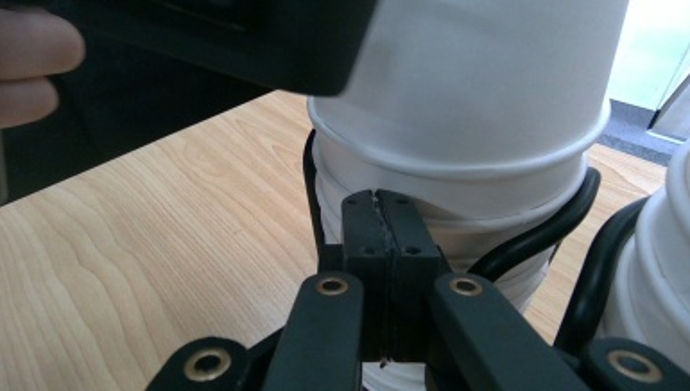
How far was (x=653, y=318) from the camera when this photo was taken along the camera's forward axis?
0.252 feet

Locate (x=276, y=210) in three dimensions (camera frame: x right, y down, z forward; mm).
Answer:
(-54, 12, 308)

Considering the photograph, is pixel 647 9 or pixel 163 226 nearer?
pixel 163 226

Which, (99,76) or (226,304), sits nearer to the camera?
(226,304)

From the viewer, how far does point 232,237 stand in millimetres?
288

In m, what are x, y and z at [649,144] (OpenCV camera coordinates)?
(1.066, -0.179, 1.363)

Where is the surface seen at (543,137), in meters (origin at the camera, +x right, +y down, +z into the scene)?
(0.047, -0.014, 0.093)

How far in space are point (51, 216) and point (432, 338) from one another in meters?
0.36

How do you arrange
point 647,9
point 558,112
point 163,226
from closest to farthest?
point 558,112
point 163,226
point 647,9

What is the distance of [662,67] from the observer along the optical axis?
1363mm

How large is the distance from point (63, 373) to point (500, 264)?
247 millimetres

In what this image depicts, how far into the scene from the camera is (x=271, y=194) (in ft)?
1.06

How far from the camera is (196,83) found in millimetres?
1122

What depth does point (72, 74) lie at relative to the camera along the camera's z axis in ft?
3.04

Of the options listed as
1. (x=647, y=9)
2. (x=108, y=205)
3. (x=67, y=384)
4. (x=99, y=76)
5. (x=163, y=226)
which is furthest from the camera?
(x=647, y=9)

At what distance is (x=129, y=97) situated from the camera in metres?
1.03

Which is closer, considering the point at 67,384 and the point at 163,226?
the point at 67,384

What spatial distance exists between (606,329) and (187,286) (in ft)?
0.78

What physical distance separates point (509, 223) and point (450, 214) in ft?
0.04

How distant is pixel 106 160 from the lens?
106.8cm

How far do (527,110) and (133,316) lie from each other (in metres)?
0.25

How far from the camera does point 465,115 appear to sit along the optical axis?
0.09 metres
